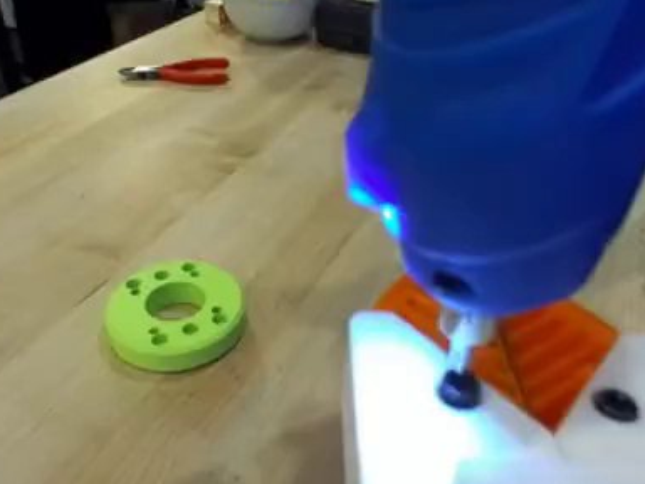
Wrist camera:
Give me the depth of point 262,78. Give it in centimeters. Roughly 75.9 centimeters.
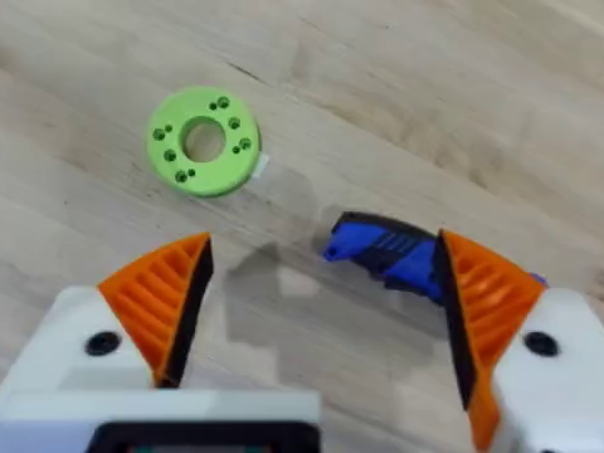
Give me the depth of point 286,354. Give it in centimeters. Roughly 38.7 centimeters.
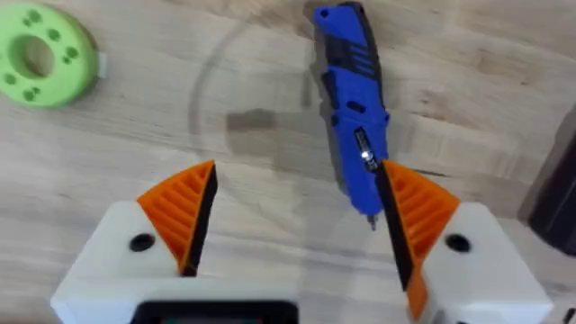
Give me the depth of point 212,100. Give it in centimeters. Roughly 32.4 centimeters.
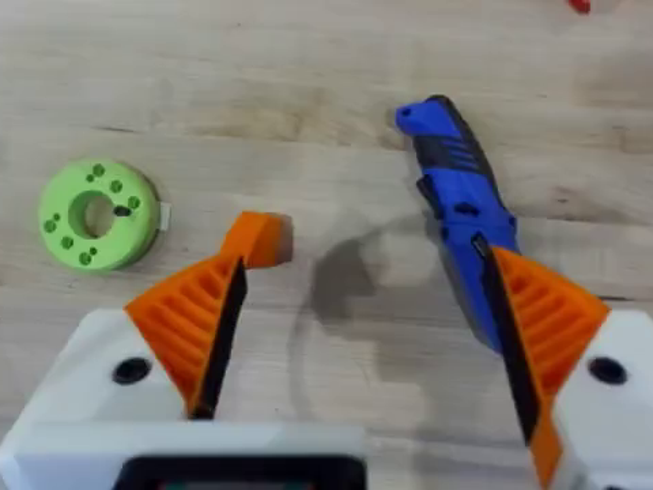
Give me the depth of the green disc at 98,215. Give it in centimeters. Roughly 41.5 centimeters.
